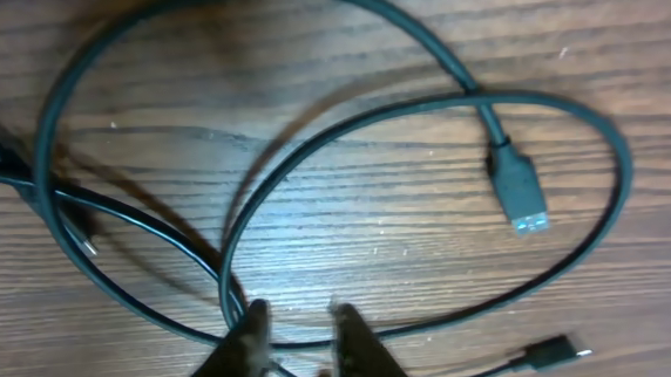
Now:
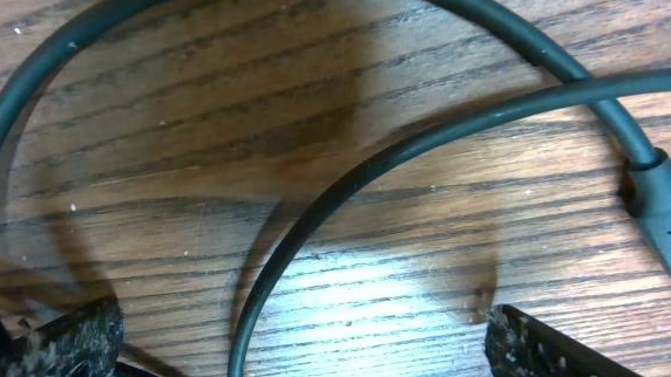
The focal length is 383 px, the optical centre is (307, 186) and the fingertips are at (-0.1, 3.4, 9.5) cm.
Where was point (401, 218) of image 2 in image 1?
[346, 160]
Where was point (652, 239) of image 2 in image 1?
[498, 191]
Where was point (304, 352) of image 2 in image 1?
[267, 246]
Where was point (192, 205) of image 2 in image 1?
[204, 134]
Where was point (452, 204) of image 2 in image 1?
[381, 154]
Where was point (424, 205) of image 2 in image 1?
[362, 153]
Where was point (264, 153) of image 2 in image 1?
[259, 105]
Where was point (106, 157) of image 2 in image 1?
[143, 93]
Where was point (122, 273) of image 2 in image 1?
[145, 176]
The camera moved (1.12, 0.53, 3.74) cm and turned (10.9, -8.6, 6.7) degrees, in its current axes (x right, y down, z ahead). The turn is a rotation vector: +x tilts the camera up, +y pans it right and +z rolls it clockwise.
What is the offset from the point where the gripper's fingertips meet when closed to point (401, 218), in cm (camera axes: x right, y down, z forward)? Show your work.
Same point in image 1: (346, 160)
Lens distortion: small
Corrected for the turn = (346, 160) rotated by (-10.9, 8.6, -6.7) degrees = (407, 225)
Disparity in y = 225 − 218 = 7 px, too small to triangulate
Depth ≈ 8.7 cm
Right of the camera = (x − centre x) × depth ÷ focal length = (401 − 307) × 8.7 ÷ 383 = 2.1 cm
Down from the camera = (y − centre y) × depth ÷ focal length = (218 − 186) × 8.7 ÷ 383 = 0.7 cm
Offset = (right, down, depth) − fingertips = (2.1, 0.7, 8.7) − (-0.1, 3.4, 9.5) = (2.2, -2.7, -0.8) cm
Between the fingers? no
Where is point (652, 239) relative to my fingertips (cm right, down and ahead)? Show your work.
Same point in image 1: (498, 191)
Lens distortion: small
Corrected for the turn = (498, 191) rotated by (-10.9, 8.6, -6.7) degrees = (584, 240)
Disparity in x = 584 − 652 = -68 px
Pixels from centre = 584 − 307 = 277 px
Depth = (focal length × move right − pixels from centre × move ahead) ÷ disparity = (383 × 1.12 − 277 × 3.74) ÷ (-68) = (428.96 − 1035.98) ÷ (-68) = -607.02 ÷ (-68) = 8.9 cm
Right of the camera = (x − centre x) × depth ÷ focal length = (652 − 307) × 8.9 ÷ 383 = 8.0 cm
Down from the camera = (y − centre y) × depth ÷ focal length = (239 − 186) × 8.9 ÷ 383 = 1.2 cm
Offset = (right, down, depth) − fingertips = (8.0, 1.2, 8.9) − (-0.1, 3.4, 9.5) = (8.1, -2.2, -0.6) cm
Between the fingers? no
